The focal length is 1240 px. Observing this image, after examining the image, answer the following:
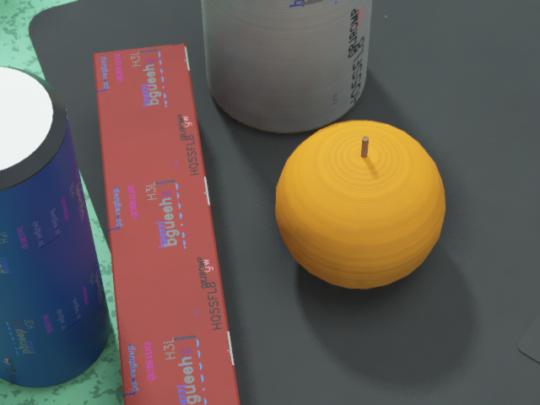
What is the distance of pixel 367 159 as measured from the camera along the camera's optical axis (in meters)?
0.470

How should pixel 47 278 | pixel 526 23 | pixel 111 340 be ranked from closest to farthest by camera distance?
pixel 47 278 < pixel 111 340 < pixel 526 23

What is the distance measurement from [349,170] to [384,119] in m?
0.102

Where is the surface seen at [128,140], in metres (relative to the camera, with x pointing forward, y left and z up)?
(0.501, 0.057, 0.025)

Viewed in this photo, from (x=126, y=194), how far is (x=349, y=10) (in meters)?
0.119

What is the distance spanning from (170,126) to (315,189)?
0.074 meters

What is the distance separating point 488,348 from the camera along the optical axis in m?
0.492

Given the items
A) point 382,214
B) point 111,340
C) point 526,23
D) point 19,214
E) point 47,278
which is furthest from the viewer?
point 526,23

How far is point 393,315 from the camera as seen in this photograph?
502mm

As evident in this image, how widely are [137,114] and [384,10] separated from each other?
6.19 inches

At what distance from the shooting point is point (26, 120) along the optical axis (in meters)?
0.391

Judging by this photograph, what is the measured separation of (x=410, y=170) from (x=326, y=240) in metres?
0.042

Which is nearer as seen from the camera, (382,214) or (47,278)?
(47,278)

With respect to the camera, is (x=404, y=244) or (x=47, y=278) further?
(x=404, y=244)

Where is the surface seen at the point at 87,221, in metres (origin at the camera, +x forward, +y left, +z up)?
(0.437, 0.065, -0.007)

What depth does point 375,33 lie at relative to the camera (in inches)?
23.46

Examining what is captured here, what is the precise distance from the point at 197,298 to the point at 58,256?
0.060 m

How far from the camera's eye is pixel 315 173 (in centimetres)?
47.2

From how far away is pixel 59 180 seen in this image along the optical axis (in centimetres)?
39.8

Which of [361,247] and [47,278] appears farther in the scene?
[361,247]

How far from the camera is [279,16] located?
495mm

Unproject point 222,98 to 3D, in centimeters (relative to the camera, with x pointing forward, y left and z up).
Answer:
(55.6, 2.1, 4.7)

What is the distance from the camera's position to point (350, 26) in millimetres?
515
